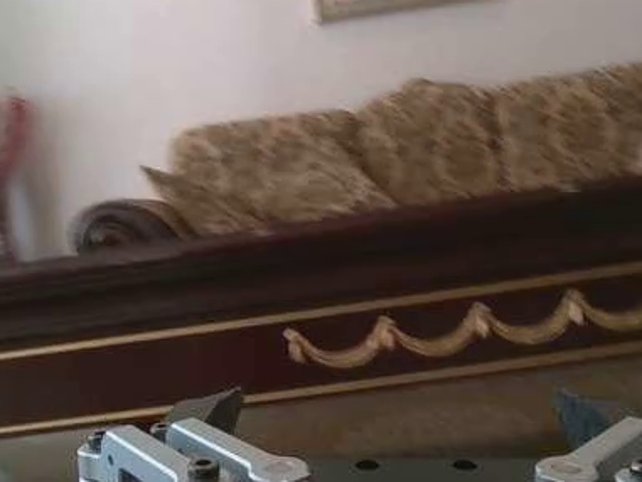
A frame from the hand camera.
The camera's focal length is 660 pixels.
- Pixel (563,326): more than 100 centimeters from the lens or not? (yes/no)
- No.
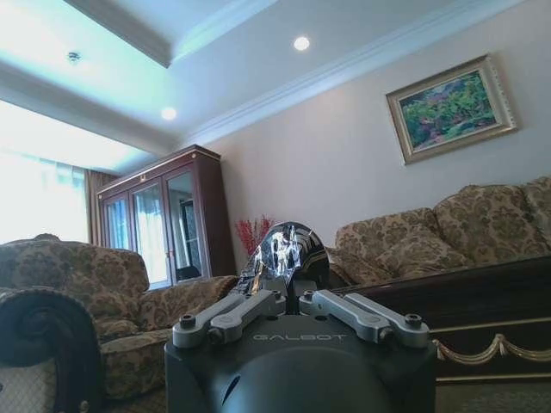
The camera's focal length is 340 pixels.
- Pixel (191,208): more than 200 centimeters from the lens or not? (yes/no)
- Yes.
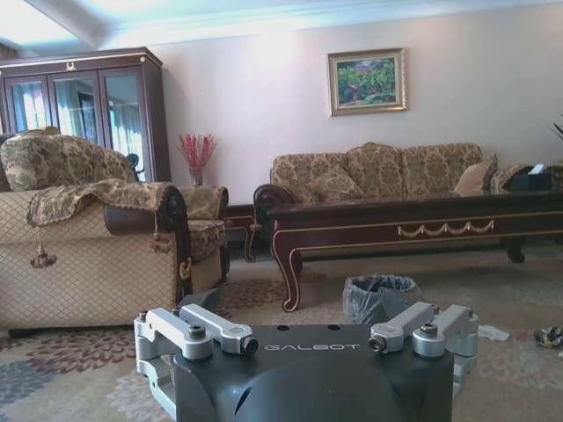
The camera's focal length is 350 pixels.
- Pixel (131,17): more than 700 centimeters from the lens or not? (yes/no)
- No.
